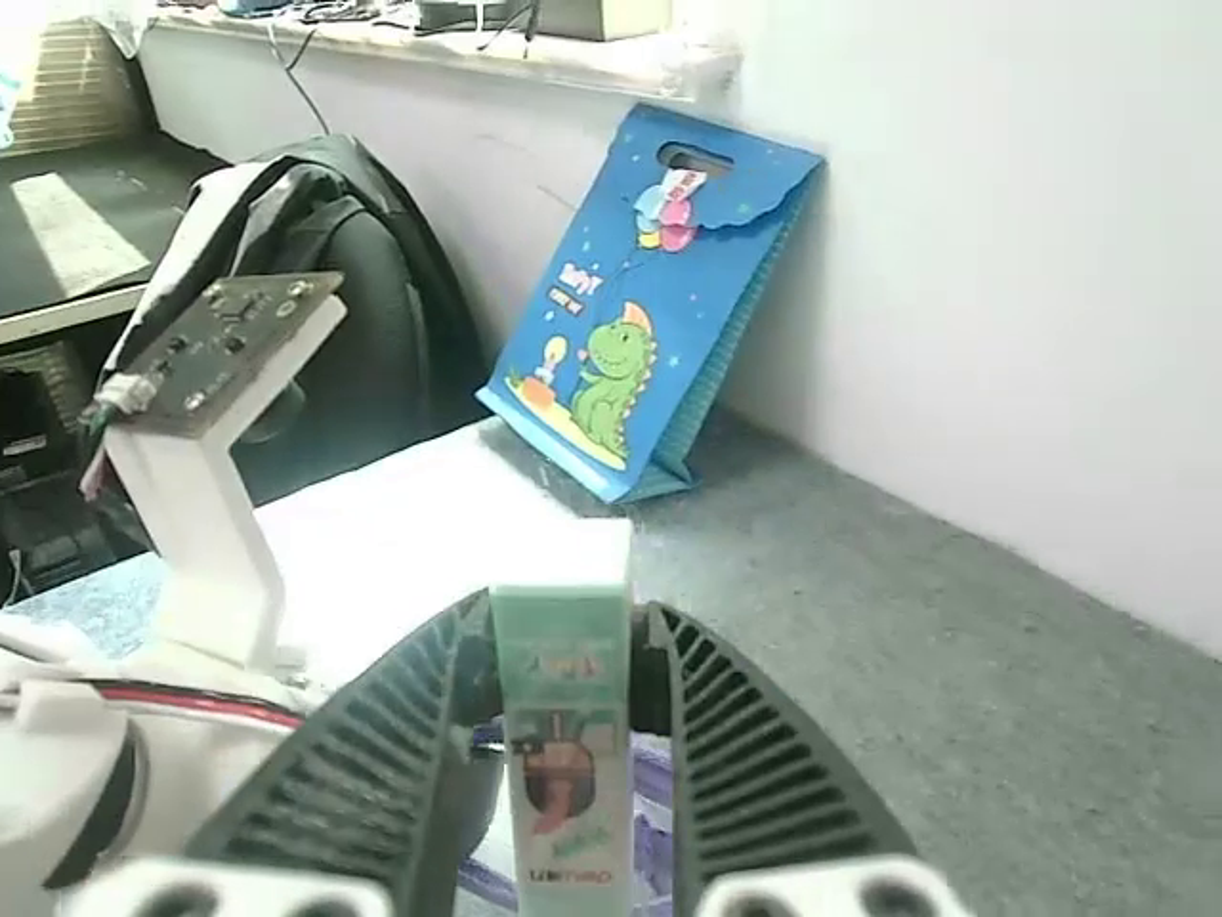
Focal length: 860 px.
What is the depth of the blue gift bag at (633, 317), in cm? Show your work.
True size ≈ 26.2 cm
Opposite edges: (568, 473), (715, 125)
Size in the image = √((715 - 568)² + (473 - 125)²) = 378 px
Depth = focal length × true size / size in the image = 860 × 26.2 / 378 = 59.6 cm
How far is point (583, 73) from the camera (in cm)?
66.1
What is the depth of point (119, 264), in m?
1.13
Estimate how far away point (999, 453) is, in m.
0.52
